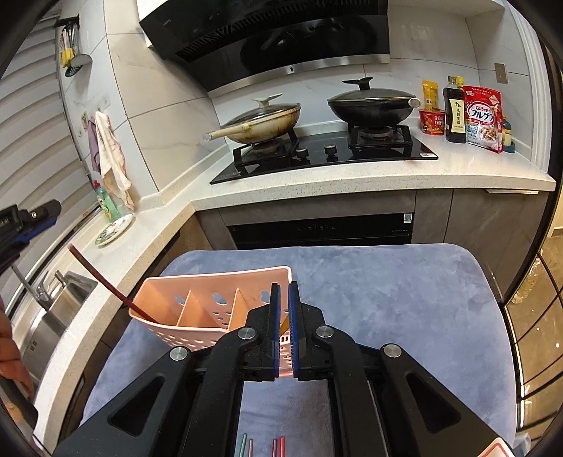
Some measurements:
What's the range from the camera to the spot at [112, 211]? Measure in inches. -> Estimated at 30.1 inches.
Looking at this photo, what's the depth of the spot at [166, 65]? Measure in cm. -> Maybe 62.3 centimetres.
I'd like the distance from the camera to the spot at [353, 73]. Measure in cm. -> About 75.4 centimetres from the camera.
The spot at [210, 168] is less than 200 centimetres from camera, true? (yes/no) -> yes
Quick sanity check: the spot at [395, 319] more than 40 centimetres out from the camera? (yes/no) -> no
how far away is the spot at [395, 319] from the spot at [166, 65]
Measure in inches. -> Just about 45.0 inches.
